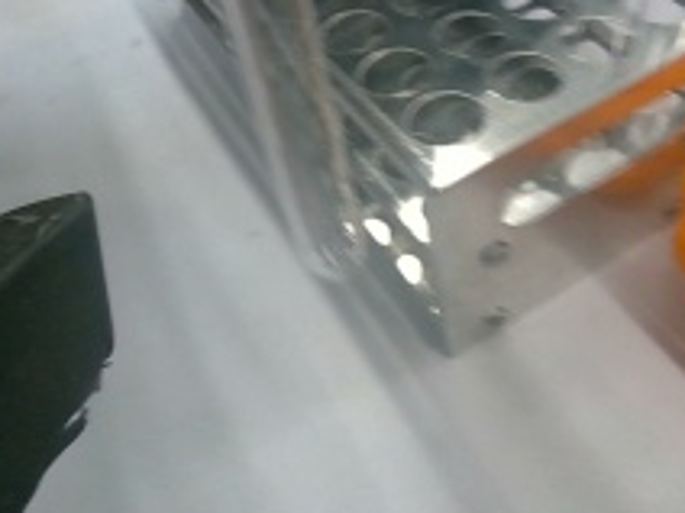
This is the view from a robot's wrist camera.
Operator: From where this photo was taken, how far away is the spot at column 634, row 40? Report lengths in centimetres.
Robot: That's 17 cm.
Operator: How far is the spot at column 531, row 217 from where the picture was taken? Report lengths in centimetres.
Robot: Around 18 cm.
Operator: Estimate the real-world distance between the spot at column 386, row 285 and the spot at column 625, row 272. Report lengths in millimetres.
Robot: Close to 75 mm.
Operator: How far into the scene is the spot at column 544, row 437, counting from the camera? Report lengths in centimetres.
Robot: About 19 cm.
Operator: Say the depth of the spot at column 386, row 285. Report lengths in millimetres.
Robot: I'd say 228 mm.
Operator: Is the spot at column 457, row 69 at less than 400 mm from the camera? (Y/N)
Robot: Y
